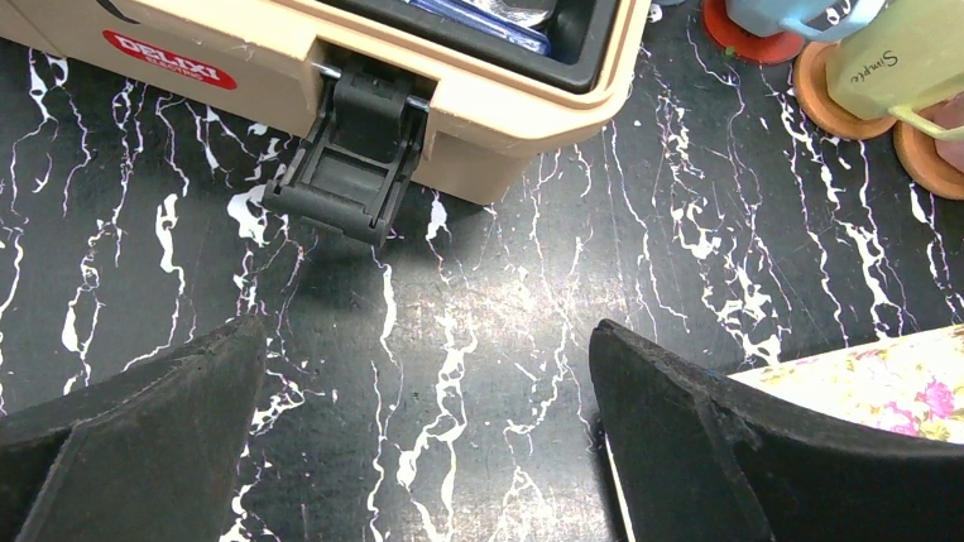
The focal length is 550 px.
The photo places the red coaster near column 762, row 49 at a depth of 17 inches.
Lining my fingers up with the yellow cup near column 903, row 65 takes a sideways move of 12 inches right.
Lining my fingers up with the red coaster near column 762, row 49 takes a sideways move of 10 inches right.
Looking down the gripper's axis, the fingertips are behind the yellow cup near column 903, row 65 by 10 inches.
